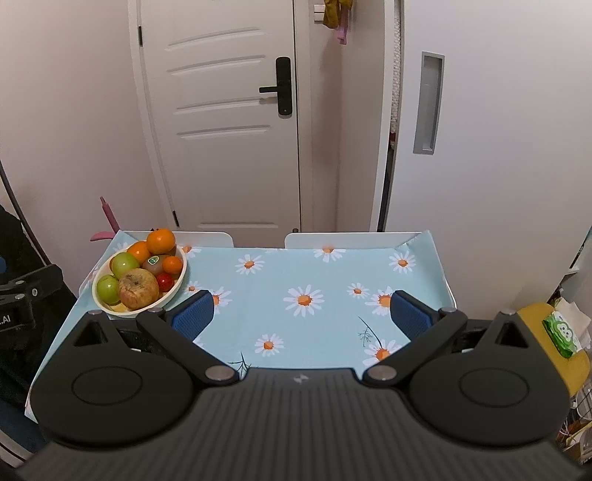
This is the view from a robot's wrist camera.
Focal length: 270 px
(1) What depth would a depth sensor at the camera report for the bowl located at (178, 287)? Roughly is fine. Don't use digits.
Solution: Forty-two centimetres.
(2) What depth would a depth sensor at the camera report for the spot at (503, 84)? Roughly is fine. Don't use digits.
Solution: Thirty-nine centimetres.
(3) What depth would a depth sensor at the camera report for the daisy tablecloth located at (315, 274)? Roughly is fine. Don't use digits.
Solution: Forty-eight centimetres.
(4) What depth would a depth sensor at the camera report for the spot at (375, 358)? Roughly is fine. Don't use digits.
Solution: Thirty-four centimetres.
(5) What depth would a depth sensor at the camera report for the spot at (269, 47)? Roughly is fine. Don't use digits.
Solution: One hundred four centimetres.
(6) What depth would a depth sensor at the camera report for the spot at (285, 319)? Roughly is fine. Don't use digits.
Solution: Forty-one centimetres.
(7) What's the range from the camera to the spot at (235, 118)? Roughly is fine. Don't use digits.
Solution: One hundred twenty-four centimetres.
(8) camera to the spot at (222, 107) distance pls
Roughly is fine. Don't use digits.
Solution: One hundred twenty-one centimetres.
